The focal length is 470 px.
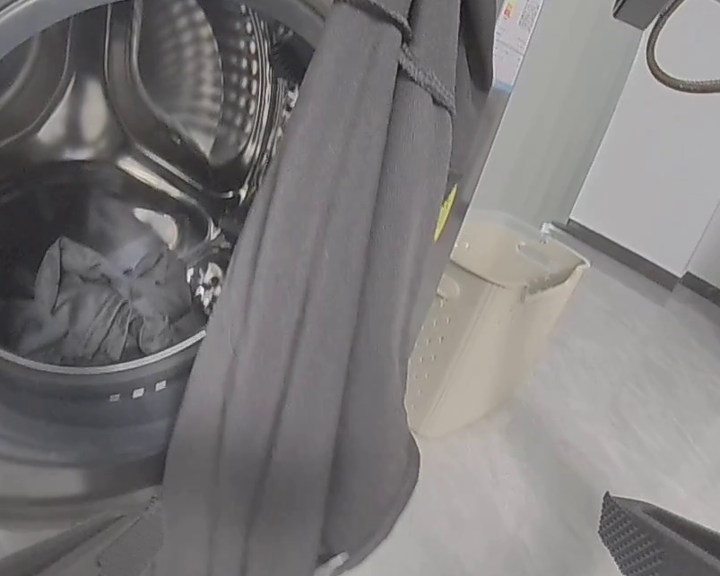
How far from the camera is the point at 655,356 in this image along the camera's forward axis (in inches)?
56.23

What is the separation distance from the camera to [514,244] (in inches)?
40.37

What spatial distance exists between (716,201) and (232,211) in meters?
2.256

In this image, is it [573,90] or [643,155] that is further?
[643,155]

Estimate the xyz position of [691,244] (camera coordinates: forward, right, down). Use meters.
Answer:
(1.976, 1.628, -0.207)

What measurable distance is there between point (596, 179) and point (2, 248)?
2399 millimetres

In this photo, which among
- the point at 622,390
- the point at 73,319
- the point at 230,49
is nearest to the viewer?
the point at 73,319

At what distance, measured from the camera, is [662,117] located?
187.4cm

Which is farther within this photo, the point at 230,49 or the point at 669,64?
the point at 669,64

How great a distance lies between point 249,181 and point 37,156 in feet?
0.898

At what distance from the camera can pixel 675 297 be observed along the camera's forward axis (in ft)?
6.817

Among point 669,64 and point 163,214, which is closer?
point 163,214

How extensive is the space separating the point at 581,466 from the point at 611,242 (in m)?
1.716

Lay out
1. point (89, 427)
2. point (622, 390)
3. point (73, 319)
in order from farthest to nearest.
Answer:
1. point (622, 390)
2. point (73, 319)
3. point (89, 427)

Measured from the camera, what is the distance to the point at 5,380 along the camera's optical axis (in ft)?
0.895

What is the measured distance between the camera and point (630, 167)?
6.691 feet

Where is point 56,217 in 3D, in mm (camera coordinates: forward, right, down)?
(474, -348, -79)

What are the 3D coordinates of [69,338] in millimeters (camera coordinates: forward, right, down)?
(363, -250, 44)

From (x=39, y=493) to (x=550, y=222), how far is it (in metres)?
2.393

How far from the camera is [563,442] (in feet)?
3.093

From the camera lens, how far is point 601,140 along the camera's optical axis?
2.093m

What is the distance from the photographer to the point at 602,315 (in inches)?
63.55

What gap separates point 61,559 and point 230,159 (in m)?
0.589
